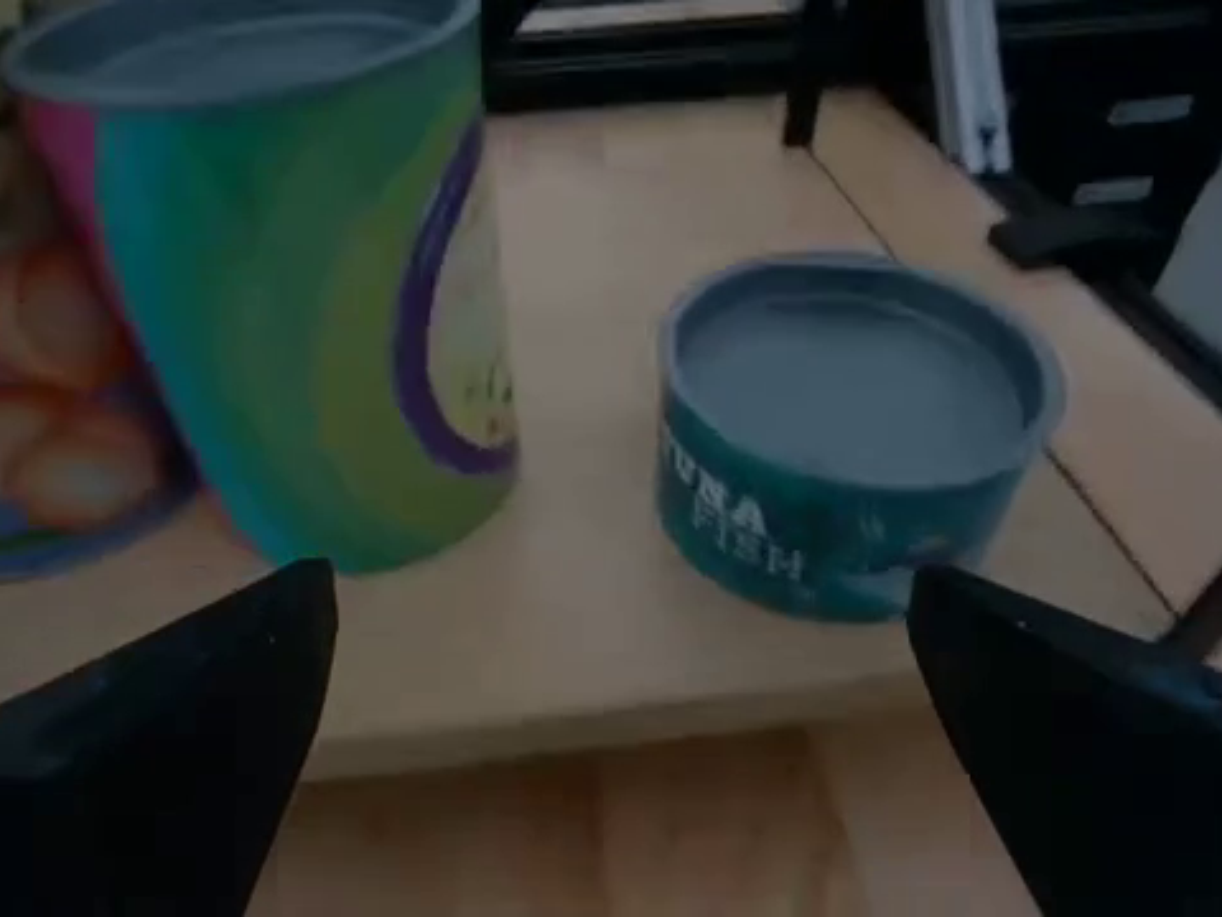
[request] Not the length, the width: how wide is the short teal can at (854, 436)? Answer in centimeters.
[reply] Approximately 6.3 cm
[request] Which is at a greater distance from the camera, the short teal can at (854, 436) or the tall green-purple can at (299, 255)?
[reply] The short teal can
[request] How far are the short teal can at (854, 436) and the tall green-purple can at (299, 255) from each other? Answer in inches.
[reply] Approximately 3.4 in
